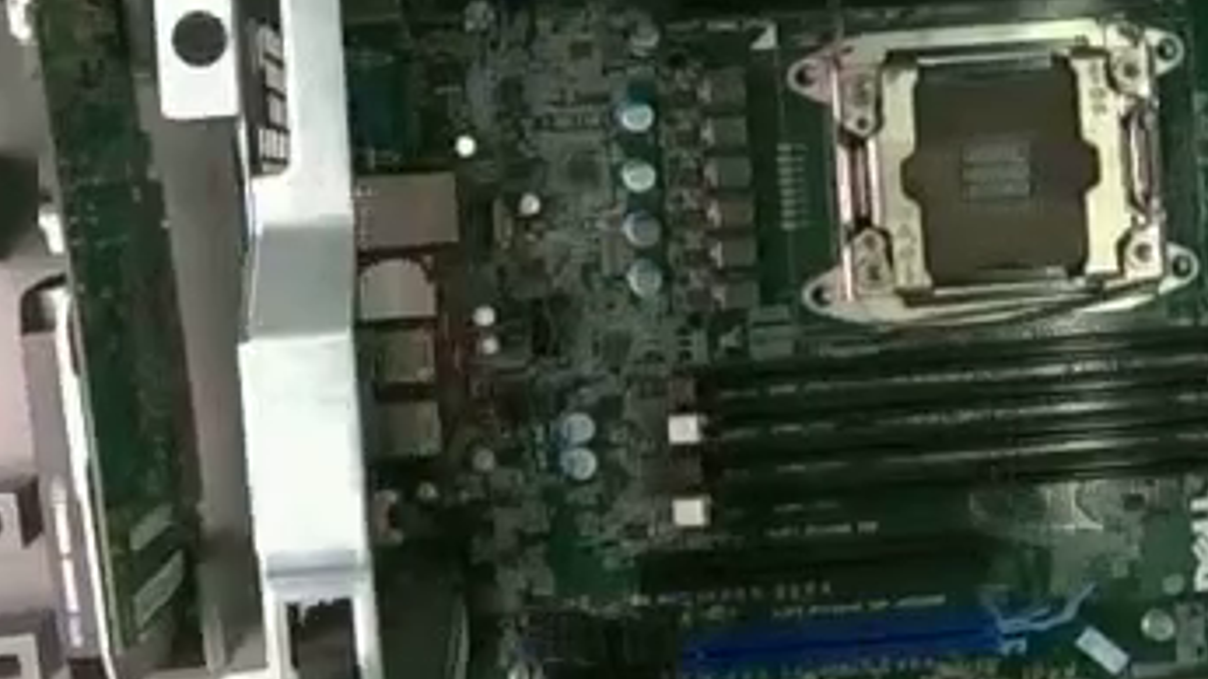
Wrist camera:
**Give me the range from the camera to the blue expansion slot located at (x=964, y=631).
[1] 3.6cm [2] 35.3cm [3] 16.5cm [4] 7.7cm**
[2] 35.3cm

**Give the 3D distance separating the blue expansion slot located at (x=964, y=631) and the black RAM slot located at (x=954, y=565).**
1.7cm

